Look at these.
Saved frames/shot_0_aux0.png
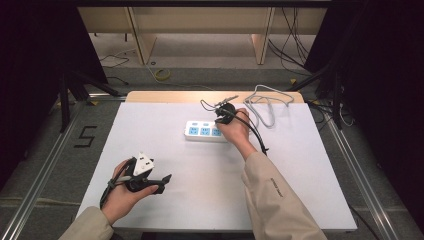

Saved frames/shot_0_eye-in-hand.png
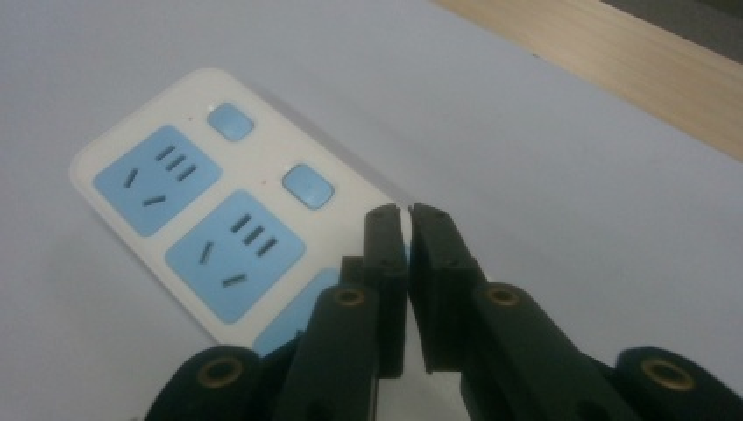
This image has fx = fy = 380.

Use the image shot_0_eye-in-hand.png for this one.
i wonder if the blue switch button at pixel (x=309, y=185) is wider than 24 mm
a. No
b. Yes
a
